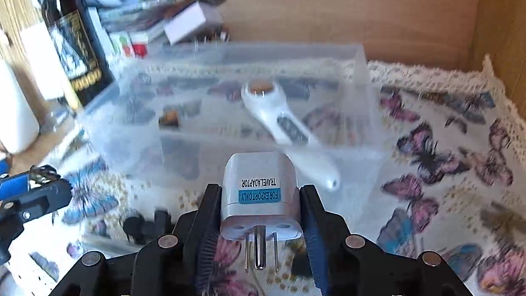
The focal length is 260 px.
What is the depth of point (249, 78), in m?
0.36
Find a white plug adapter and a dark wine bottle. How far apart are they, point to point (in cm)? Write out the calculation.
White plug adapter: pixel (260, 193), depth ≈ 9.4 cm
Dark wine bottle: pixel (80, 51), depth ≈ 30.0 cm
Difference in the image plane ≈ 29.4 cm
Depth difference = 30.0 − 9.4 = 20.6 cm
Distance = √(difference in the image plane² + depth difference²) = √(29.4² + 20.6²) = 35.9 cm
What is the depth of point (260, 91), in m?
0.26
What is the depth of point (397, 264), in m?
0.06
